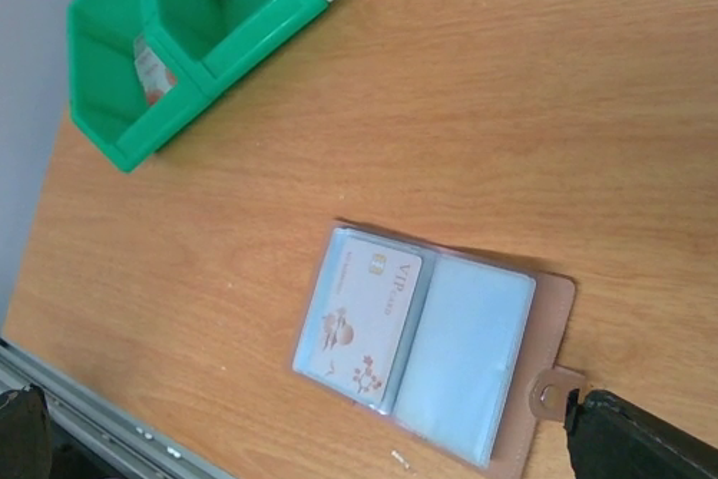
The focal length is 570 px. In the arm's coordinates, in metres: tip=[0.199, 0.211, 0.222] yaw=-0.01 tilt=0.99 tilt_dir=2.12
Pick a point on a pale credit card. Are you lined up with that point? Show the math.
Pale credit card: pixel (361, 319)
Going straight down, the gripper lands at: (606, 416)
Error right in the image ≈ -0.121 m
Error up in the image ≈ 0.054 m
Image right, in the arm's axes = (cos(yaw), sin(yaw)) = (cos(-0.01), sin(-0.01)) = (1.000, -0.010)
Image up, in the arm's axes = (-sin(yaw), cos(yaw)) = (0.010, 1.000)
Move = error right × image right + error up × image up = -0.121 × (1.000, -0.010) + 0.054 × (0.010, 1.000) = (-0.120, 0.055) m
Target = tip + move = (0.199, 0.211) + (-0.120, 0.055) = (0.079, 0.266) m
Length of the move = √((-0.120)² + 0.055²) = 0.132 m
Lined up (within 0.02 m)? 0.132 ≥ 0.02, so no
